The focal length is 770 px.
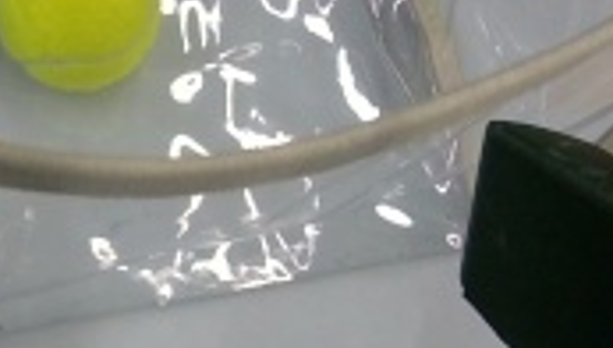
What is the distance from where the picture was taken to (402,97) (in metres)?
0.360

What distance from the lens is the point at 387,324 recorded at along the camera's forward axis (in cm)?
33.3

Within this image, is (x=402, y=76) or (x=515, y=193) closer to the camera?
(x=515, y=193)

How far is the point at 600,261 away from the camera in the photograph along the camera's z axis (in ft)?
0.294

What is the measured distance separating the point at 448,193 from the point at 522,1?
0.337 feet

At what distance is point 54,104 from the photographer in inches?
12.60

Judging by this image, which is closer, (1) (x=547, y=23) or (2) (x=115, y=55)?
(2) (x=115, y=55)

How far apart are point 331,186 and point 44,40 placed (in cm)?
13.6

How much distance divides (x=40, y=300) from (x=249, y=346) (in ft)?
0.285

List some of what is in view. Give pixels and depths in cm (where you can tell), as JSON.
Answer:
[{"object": "bag", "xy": [132, 175]}, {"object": "ball", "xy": [79, 5], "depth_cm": 27.6}]

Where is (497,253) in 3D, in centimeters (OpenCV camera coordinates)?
(2.4, 1.0, 10.6)

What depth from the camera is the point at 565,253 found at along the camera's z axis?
3.72 inches

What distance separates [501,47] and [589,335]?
0.302m

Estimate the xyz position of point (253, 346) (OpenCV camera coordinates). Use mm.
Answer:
(-22, 70, 316)

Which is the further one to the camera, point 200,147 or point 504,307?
point 200,147

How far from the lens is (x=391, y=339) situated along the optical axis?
0.331m

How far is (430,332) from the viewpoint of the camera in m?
0.337

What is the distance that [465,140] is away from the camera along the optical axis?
0.361 metres
